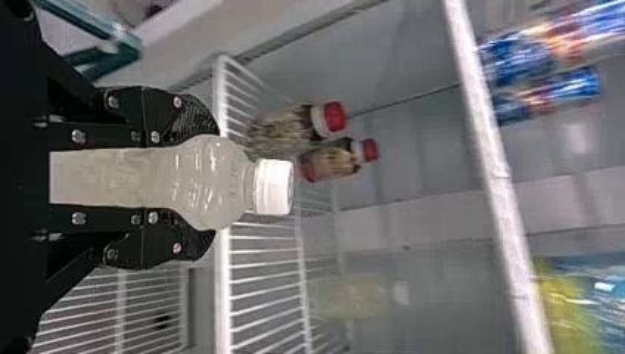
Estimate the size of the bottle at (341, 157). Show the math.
Real size ≈ 13.1 cm
Edge pixels: (302, 172), (377, 145)
Size in the image = √((377 - 302)² + (172 - 145)²) = 80 px
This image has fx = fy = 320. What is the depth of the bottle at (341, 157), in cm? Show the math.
Depth = focal length · real size / size in the image = 320 · 13.1 / 80 = 52.4 cm
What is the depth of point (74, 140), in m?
0.106
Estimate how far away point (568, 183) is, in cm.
48.7
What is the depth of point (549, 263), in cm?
35.9
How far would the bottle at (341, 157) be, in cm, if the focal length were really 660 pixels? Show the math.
Depth = focal length · real size / size in the image = 660 · 13.1 / 80 = 108.1 cm
